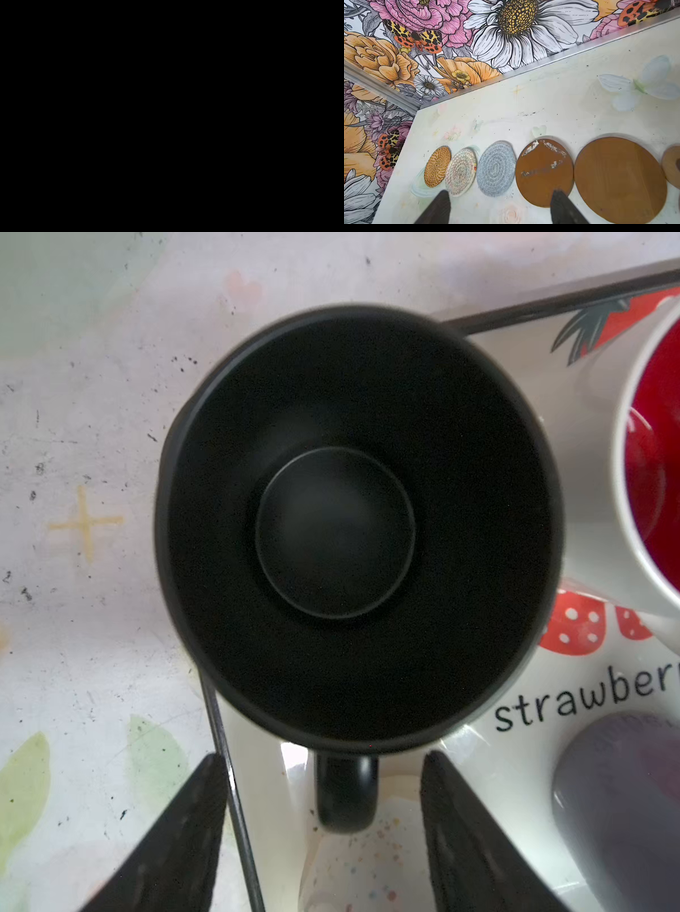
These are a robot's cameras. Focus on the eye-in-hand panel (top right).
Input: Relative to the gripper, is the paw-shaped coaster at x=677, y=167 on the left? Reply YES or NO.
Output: NO
